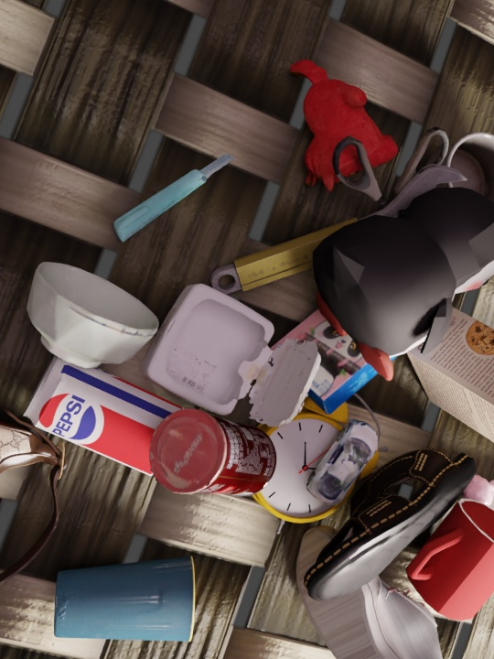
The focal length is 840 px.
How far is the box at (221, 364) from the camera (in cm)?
78.4
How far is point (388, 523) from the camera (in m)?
0.781
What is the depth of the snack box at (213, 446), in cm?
75.8
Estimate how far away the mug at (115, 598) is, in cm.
77.9
